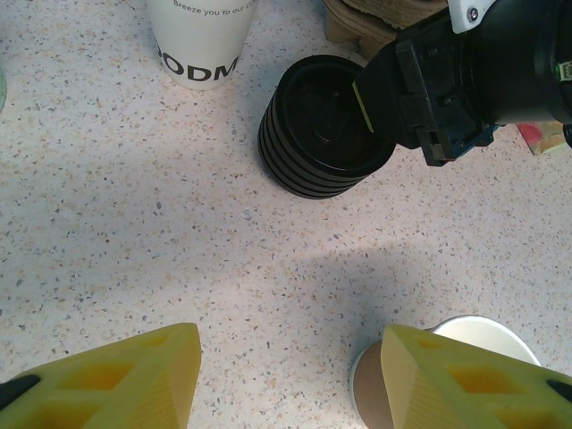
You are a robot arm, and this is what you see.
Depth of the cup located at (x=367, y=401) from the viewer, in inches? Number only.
8.4

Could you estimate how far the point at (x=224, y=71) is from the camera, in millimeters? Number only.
273

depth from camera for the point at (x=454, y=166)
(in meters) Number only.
0.336

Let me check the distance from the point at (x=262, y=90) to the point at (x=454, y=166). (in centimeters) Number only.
19.7

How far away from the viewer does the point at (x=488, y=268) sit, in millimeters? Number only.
307

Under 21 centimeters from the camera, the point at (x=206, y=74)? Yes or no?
no

